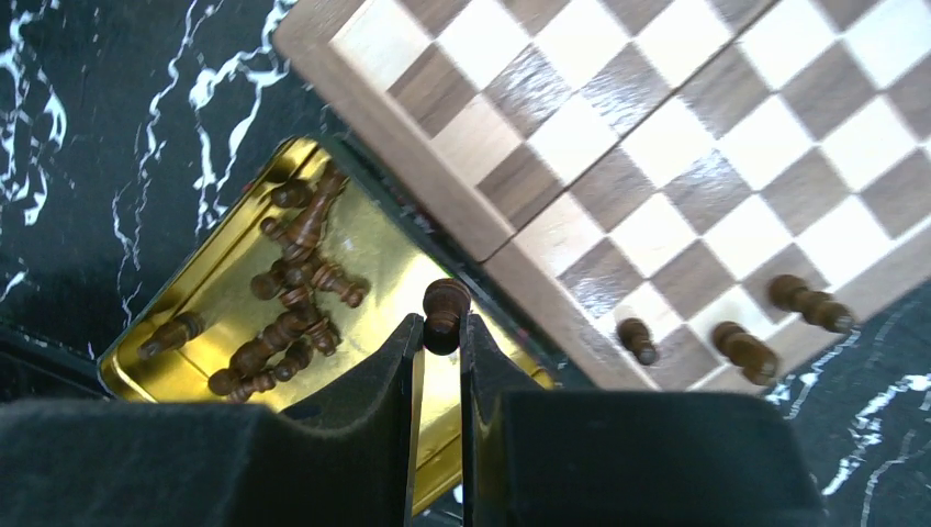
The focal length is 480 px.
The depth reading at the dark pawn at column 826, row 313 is 7 in.
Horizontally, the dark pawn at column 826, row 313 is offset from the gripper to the right.
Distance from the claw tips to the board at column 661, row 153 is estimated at 5 in.
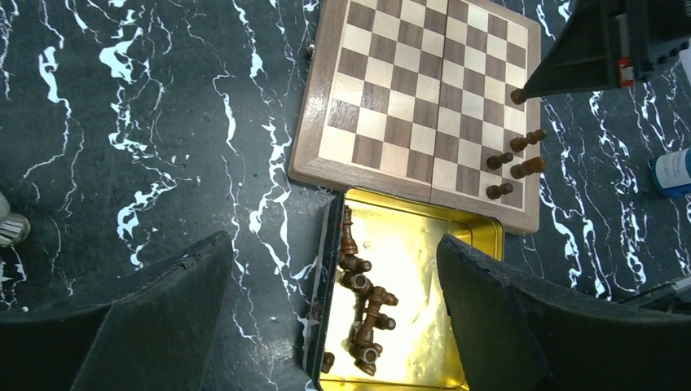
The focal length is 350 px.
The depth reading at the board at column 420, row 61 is 15 in.
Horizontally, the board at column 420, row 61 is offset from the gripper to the right.
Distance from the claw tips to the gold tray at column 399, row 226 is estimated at 9 in.
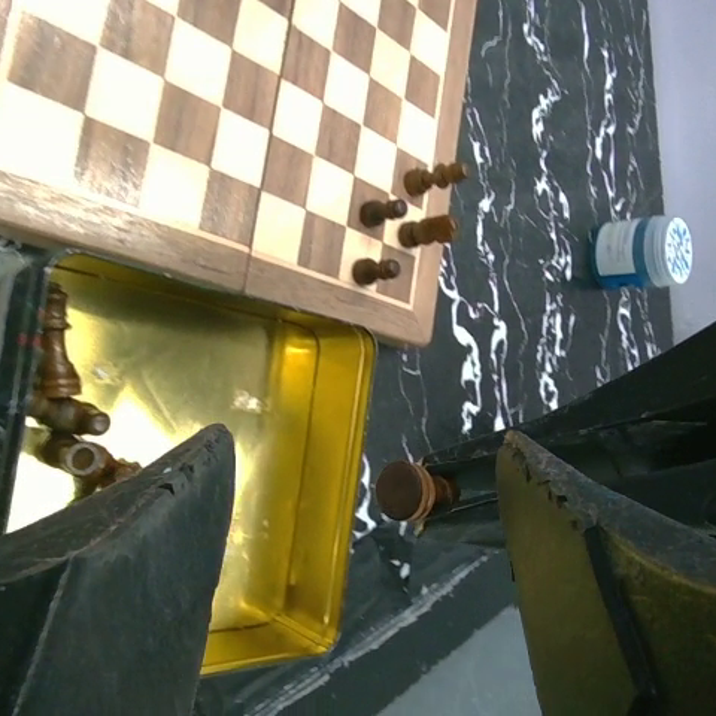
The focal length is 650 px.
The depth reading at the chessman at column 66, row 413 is 11 in.
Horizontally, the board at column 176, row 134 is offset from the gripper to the left.
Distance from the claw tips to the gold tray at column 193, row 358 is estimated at 8 in.
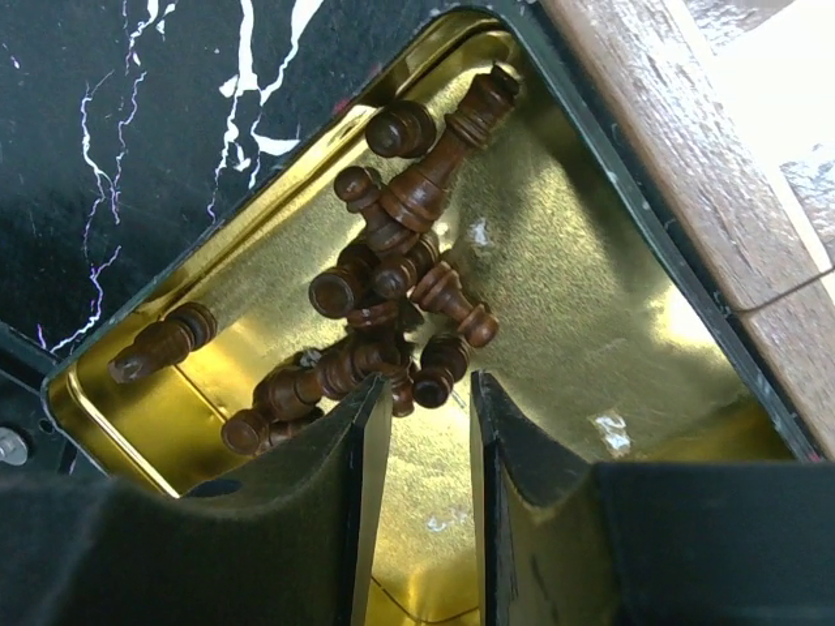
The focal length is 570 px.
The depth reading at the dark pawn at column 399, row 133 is 6 in.
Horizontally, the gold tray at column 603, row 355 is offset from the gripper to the right.
